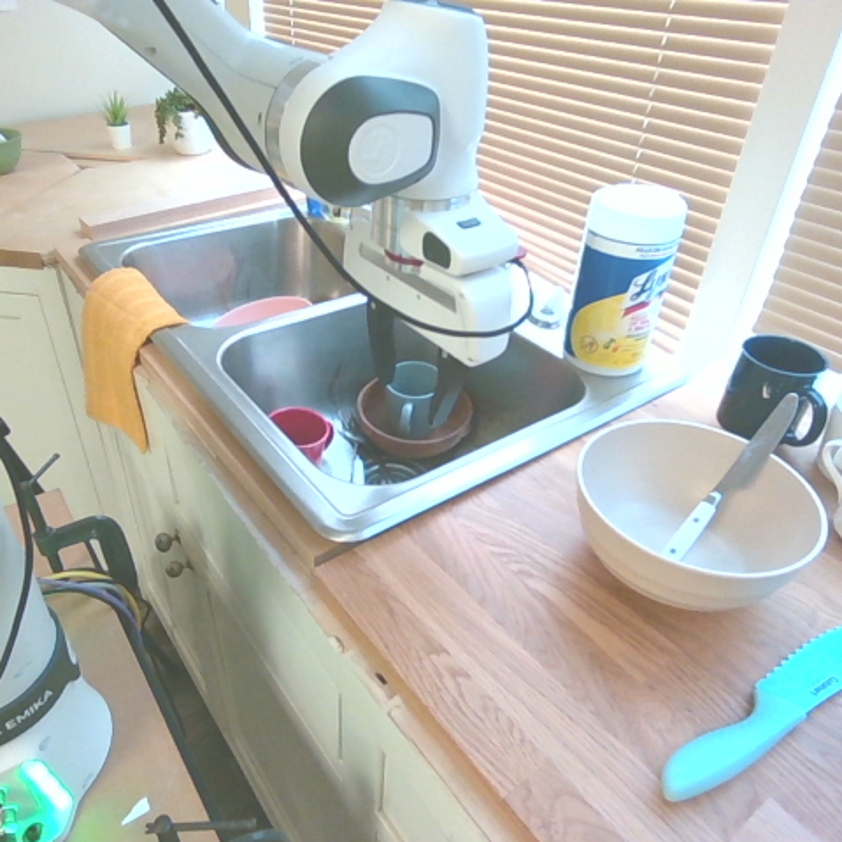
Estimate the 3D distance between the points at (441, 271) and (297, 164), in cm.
14.5
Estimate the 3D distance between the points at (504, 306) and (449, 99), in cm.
15.8
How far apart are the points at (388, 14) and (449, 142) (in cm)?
9.4
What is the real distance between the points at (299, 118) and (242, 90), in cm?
7.8
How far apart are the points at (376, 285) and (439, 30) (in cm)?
23.2
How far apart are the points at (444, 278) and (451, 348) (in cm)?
6.6
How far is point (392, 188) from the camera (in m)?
0.473
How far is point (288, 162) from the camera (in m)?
0.471
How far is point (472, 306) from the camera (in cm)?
53.1
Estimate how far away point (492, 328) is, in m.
0.548
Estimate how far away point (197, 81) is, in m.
0.489
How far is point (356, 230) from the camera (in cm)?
64.3
